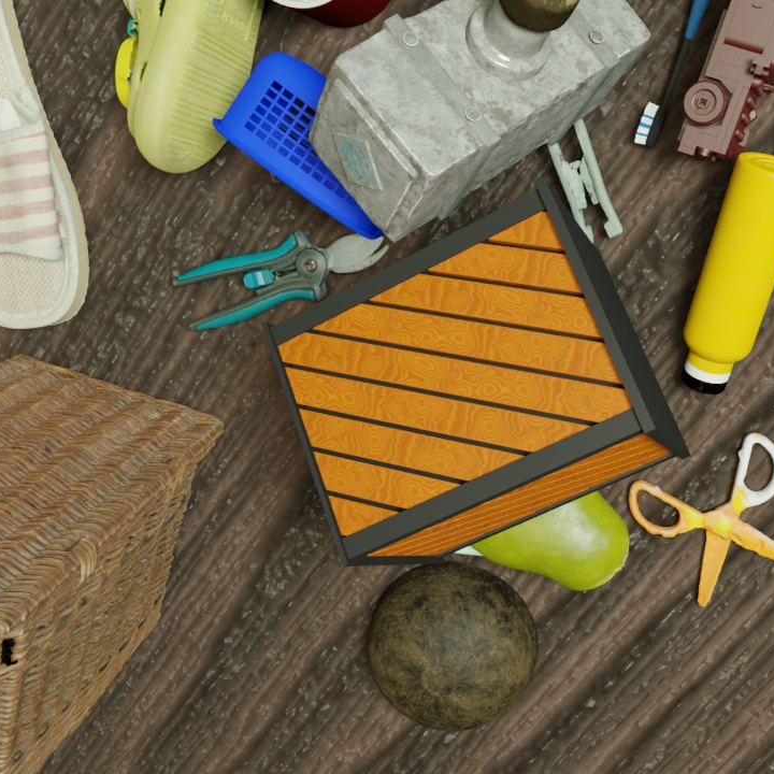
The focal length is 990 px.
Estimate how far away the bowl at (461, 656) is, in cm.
67.7
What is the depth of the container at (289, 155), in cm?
58.8
